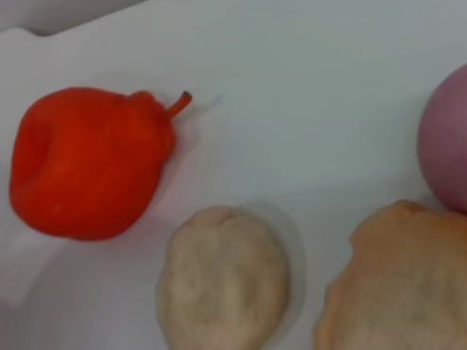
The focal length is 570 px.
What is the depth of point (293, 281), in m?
0.251
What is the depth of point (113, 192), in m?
0.284
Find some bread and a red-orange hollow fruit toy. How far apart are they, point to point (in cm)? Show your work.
Bread: pixel (225, 279), depth: about 22.2 cm
Red-orange hollow fruit toy: pixel (93, 147), depth: about 27.8 cm
Gap in the image plane: about 8.7 cm
Depth gap = 27.8 - 22.2 = 5.6 cm
Distance = sqrt(gap in the image plane^2 + depth gap^2) = sqrt(8.7^2 + 5.6^2) = 10.3 cm
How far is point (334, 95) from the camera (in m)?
0.280
